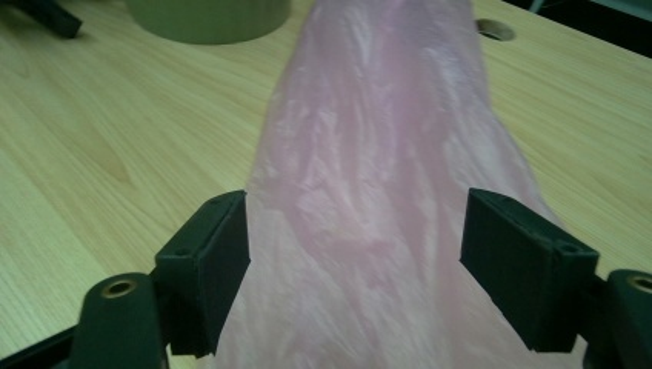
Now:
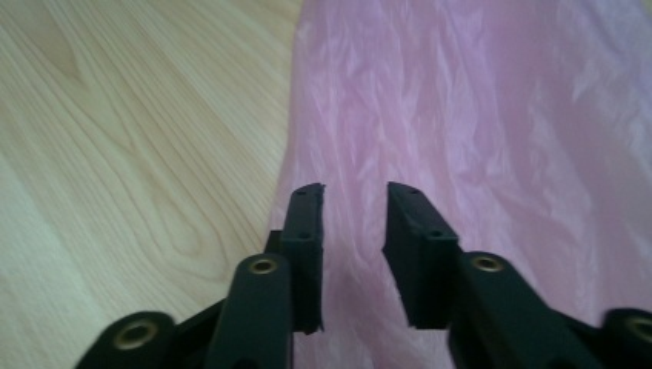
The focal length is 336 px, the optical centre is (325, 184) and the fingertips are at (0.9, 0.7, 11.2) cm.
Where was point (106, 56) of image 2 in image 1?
[147, 163]
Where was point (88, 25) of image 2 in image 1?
[131, 142]
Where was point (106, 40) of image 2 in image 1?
[146, 151]
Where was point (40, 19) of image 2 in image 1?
[96, 141]
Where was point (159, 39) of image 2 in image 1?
[184, 146]
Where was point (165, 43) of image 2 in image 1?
[189, 149]
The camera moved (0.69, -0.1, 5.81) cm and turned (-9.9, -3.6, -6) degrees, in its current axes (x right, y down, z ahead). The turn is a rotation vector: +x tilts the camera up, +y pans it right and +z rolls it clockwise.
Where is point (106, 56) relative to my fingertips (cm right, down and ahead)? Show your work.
Match in image 1: (147, 163)
Lens distortion: small
With the camera's turn undone = (147, 163) rotated by (9.9, 3.6, 6) degrees = (174, 87)
Parallax in x = 174 − 106 = 68 px
Pixels from centre = 174 − 325 = -151 px
Depth = (focal length × move right − pixels from centre × move ahead) ÷ parallax = (336 × 0.69 − (-151) × 5.81) ÷ 68 = (231.84 − (-877.31)) ÷ 68 = 1109.15 ÷ 68 = 16.3 cm
Right of the camera = (x − centre x) × depth ÷ focal length = (106 − 325) × 16.3 ÷ 336 = -10.6 cm
Down from the camera = (y − centre y) × depth ÷ focal length = (56 − 184) × 16.3 ÷ 336 = -6.2 cm
Offset = (right, down, depth) − fingertips = (-10.6, -6.2, 16.3) − (0.9, 0.7, 11.2) = (-11.5, -6.9, 5.1) cm
Between the fingers? no
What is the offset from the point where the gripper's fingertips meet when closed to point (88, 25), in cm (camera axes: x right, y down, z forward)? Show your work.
Match in image 1: (131, 142)
Lens distortion: small
With the camera's turn undone = (131, 142) rotated by (9.9, 3.6, 6) degrees = (159, 64)
Parallax in x = 159 − 88 = 71 px
Pixels from centre = 159 − 325 = -166 px
Depth = (focal length × move right − pixels from centre × move ahead) ÷ parallax = (336 × 0.69 − (-166) × 5.81) ÷ 71 = (231.84 − (-964.46)) ÷ 71 = 1196.3 ÷ 71 = 16.8 cm
Right of the camera ≈ -12.0 cm
Down from the camera ≈ -8.1 cm
Offset = (right, down, depth) − fingertips = (-12.0, -8.1, 16.8) − (0.9, 0.7, 11.2) = (-12.9, -8.8, 5.6) cm
Between the fingers? no
